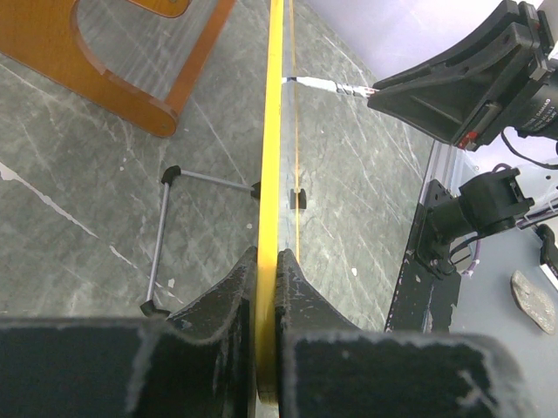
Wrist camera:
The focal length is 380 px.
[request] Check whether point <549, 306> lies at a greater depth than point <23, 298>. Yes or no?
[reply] yes
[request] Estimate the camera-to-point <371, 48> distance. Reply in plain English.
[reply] Point <371, 48> sits about 77.0 cm away.
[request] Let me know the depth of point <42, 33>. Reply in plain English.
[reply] Estimated at 31.7 cm.
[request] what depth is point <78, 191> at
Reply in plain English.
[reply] Looks like 33.1 cm.
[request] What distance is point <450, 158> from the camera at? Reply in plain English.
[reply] Somewhere near 78.1 cm.
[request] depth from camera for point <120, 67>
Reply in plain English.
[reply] 40.8 cm or so.
